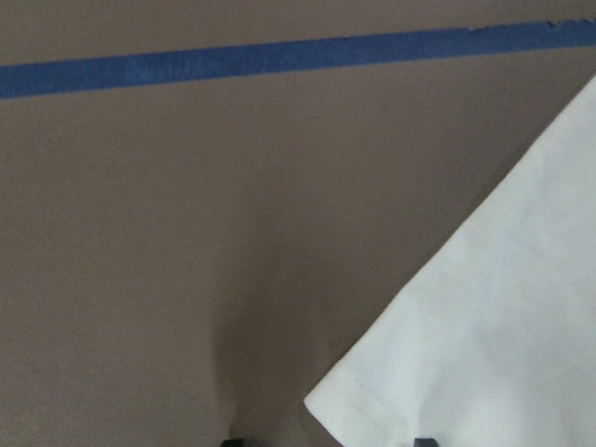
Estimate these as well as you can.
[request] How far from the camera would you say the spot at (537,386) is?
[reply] 6.3in
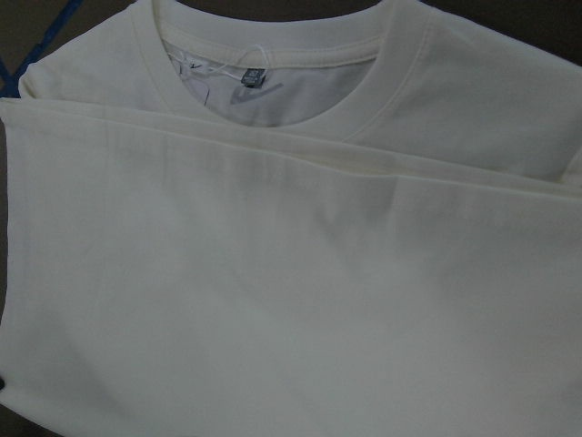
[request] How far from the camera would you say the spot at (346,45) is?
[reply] 9.3in
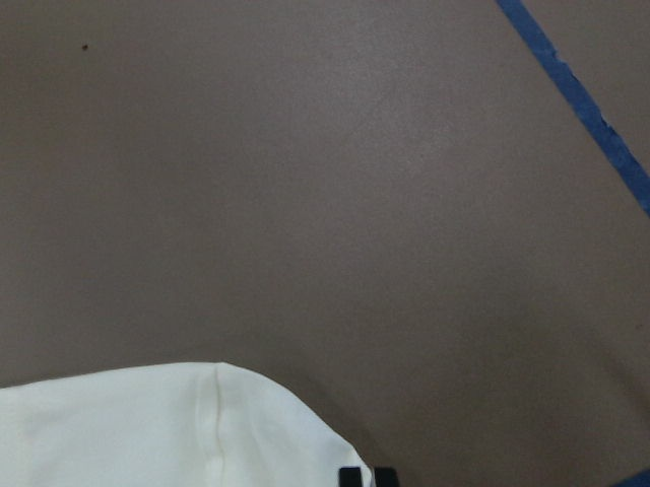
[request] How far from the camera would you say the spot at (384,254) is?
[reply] 8.7in
